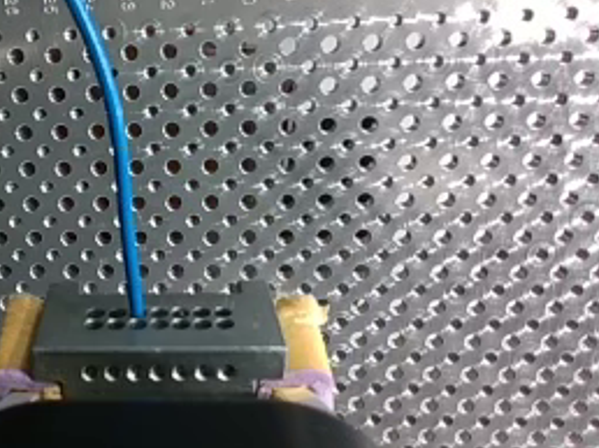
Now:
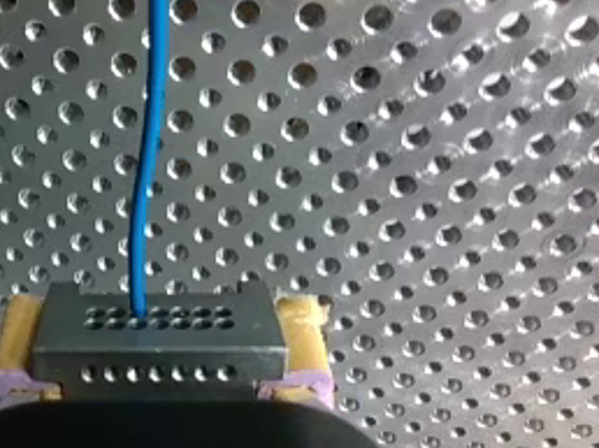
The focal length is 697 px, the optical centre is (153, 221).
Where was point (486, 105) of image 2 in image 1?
out of view
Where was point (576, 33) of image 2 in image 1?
out of view
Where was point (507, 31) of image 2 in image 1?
out of view
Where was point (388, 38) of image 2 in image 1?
out of view
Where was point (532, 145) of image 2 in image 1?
out of view
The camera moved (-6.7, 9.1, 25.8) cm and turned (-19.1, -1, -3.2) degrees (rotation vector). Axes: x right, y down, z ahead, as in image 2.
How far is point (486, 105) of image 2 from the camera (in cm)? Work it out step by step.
In image 1: out of view, so can't triangulate
Estimated depth: about 22.9 cm
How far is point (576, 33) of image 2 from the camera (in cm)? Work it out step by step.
In image 1: out of view, so can't triangulate
Estimated depth: about 21.5 cm
